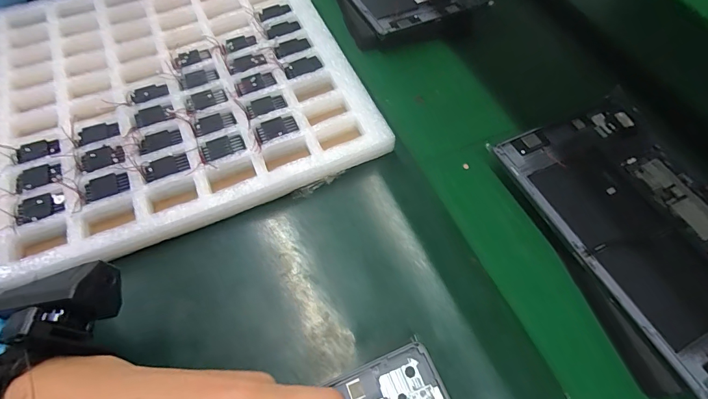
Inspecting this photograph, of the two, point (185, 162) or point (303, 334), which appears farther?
point (185, 162)

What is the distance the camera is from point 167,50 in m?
0.431

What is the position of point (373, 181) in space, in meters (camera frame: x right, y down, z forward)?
(0.019, -0.017, 0.367)

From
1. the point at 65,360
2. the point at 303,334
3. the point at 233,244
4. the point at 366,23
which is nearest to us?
the point at 65,360

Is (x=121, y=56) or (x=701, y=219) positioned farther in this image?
(x=121, y=56)

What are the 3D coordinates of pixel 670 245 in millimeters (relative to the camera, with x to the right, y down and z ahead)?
(275, 40, 330)

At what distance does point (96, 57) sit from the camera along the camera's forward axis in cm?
41.6

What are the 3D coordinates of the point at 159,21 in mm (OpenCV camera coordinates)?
(-236, -215, 459)

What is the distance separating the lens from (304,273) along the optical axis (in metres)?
0.326

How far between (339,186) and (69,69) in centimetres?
32.9

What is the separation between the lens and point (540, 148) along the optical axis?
0.370 m

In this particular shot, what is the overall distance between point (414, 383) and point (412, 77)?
325mm

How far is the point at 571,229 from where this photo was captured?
1.082 ft

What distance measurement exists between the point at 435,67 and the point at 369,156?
0.163m

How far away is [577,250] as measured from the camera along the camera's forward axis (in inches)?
12.59

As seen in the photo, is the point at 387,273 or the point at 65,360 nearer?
the point at 65,360

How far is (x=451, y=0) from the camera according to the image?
1.623 feet

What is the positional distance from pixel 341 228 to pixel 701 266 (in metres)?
0.308

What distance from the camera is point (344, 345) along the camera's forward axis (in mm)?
298

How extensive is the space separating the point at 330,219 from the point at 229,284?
0.104 meters

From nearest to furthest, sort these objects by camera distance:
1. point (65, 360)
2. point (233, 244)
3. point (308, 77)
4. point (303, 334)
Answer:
point (65, 360) < point (303, 334) < point (233, 244) < point (308, 77)

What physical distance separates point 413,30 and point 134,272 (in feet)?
1.314

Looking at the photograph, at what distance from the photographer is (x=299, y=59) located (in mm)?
419
